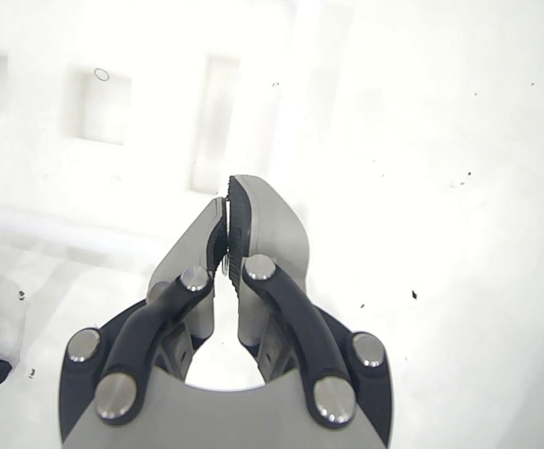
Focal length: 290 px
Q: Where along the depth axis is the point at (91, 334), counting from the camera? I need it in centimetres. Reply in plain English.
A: From the viewpoint of this photo, the point at (91, 334) is 7.1cm away.
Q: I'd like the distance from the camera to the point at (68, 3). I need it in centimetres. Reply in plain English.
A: From where the picture was taken, the point at (68, 3) is about 16.7cm away.
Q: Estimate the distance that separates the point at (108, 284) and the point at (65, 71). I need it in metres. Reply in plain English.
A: The point at (108, 284) and the point at (65, 71) are 0.176m apart.
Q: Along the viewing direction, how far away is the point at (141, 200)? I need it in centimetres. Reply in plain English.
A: The z-distance from the camera to the point at (141, 200) is 20.0cm.
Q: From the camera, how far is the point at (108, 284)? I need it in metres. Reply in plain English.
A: The distance between the lens and the point at (108, 284) is 0.245m.
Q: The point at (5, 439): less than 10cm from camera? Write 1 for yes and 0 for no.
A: 0
